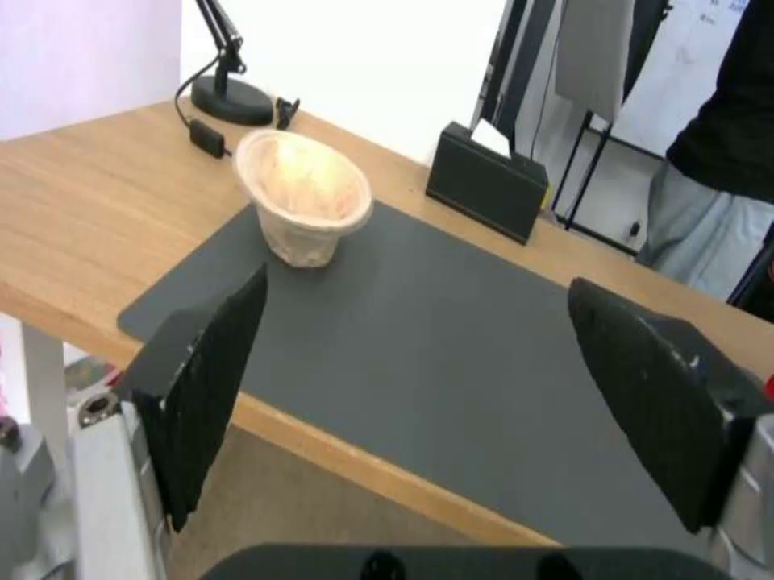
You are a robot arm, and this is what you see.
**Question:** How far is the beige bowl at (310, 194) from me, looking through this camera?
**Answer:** 48.9 centimeters

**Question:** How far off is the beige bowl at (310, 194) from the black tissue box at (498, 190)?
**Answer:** 33.5 centimeters

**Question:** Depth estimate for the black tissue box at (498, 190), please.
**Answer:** 66.2 centimeters

